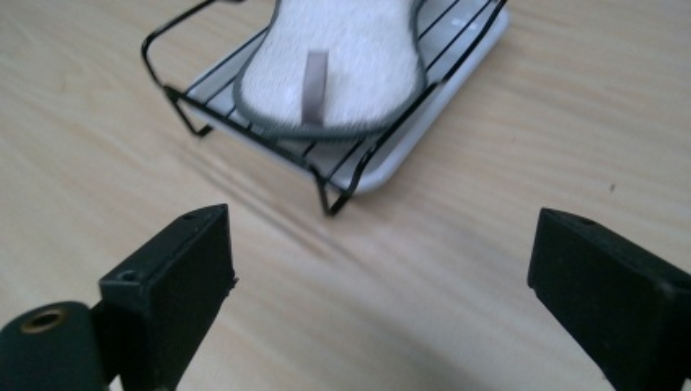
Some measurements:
Camera-to-pixel <72, 100> range?
[1] 252 mm
[2] 128 mm
Answer:
[1]
Which one is more in the foreground, pixel <263, 168> or the tray at <406, 139>?
[1] the tray at <406, 139>
[2] pixel <263, 168>
Answer:
[1]
How much more distant from the viewpoint is pixel <530, 21> than pixel <440, 166>?
[1] 110 mm
[2] 64 mm
Answer:
[2]
If I'm looking through this camera, how far away is pixel <302, 253>?
[1] 177 mm
[2] 83 mm
Answer:
[1]
Please estimate how far pixel <530, 21> lies from the tray at <406, 139>.
[1] 84 mm
[2] 348 mm
[3] 170 mm
[4] 709 mm
Answer:
[3]
Find the depth of pixel <608, 77>.
[1] 606 mm
[2] 369 mm
[3] 225 mm
Answer:
[3]
How far away does pixel <507, 74> sit from the point where this was shot?
[1] 162 mm
[2] 485 mm
[3] 337 mm
[4] 234 mm
Answer:
[4]
